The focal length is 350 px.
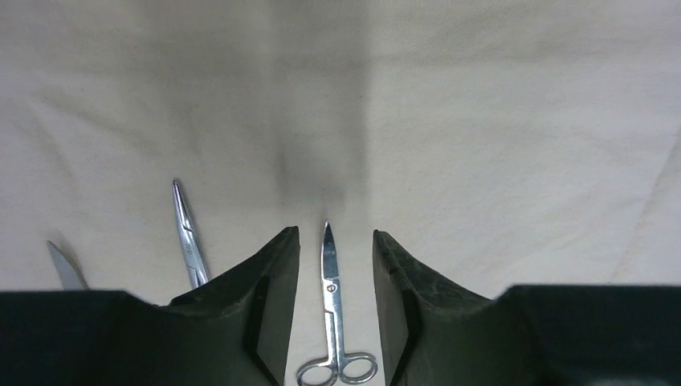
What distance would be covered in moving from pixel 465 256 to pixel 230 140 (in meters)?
0.14

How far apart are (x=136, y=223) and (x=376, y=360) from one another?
165 millimetres

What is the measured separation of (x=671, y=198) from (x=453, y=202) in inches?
5.43

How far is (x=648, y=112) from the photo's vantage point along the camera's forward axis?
173 mm

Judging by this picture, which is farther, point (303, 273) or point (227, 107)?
point (303, 273)

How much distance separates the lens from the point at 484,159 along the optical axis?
0.17m

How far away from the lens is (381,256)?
11.4 centimetres

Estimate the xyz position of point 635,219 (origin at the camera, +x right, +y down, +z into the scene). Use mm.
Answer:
(177, 15, 205)

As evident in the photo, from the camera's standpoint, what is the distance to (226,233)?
167mm

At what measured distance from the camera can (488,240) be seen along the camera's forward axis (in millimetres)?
195

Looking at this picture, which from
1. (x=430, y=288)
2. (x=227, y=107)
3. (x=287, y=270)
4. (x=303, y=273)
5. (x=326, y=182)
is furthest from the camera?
(x=303, y=273)

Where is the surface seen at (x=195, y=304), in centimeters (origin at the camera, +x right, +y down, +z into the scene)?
(-2.9, 2.2, 6.9)

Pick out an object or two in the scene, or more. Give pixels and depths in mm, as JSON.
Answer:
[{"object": "scissors", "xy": [331, 305], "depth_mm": 198}]

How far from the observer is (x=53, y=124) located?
0.440 ft

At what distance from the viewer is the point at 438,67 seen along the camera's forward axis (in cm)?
14.7

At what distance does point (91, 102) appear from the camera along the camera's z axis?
0.435ft

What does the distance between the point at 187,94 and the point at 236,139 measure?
0.083 feet

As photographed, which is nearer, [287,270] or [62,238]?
[287,270]
